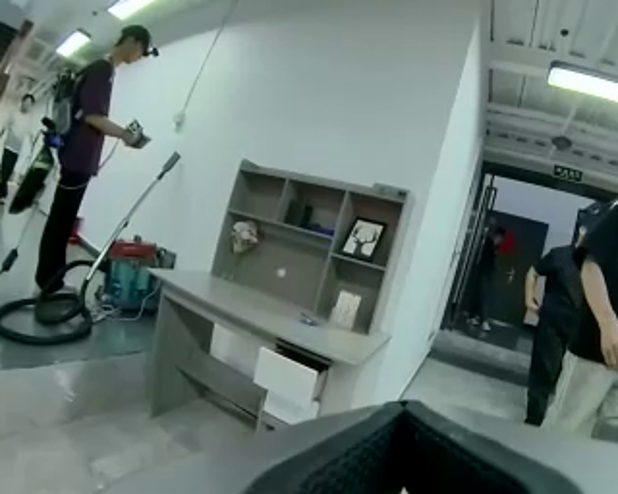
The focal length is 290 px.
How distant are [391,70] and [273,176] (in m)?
0.794

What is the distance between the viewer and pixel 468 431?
70 millimetres

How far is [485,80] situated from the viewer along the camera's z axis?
1.864 metres

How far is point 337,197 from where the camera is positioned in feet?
4.480

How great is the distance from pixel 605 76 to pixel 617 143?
130.6 centimetres

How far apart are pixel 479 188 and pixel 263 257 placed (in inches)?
128.82

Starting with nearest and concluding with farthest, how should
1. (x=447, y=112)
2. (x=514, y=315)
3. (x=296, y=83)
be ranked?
(x=447, y=112) → (x=296, y=83) → (x=514, y=315)

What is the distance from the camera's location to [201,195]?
6.309 feet

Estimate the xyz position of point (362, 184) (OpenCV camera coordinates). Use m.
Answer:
(0.236, -0.292, 1.318)

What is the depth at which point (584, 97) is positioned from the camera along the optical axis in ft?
5.128

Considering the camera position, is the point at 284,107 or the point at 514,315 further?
the point at 514,315

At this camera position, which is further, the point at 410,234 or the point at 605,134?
the point at 605,134

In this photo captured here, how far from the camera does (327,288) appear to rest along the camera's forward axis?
1.259 meters

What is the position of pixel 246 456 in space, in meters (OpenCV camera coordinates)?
(-0.020, 0.056, 0.071)

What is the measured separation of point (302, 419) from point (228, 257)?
2.922 feet

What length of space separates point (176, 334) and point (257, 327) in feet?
2.117

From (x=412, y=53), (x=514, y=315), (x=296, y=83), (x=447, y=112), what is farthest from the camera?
(x=514, y=315)

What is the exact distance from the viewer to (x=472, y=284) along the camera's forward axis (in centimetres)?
369.2

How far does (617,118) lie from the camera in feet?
5.057

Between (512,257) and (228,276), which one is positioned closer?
(228,276)

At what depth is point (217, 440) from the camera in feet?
4.148

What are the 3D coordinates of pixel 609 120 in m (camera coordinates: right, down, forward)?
(2.609, -1.244, 1.626)

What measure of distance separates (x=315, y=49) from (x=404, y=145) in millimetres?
909
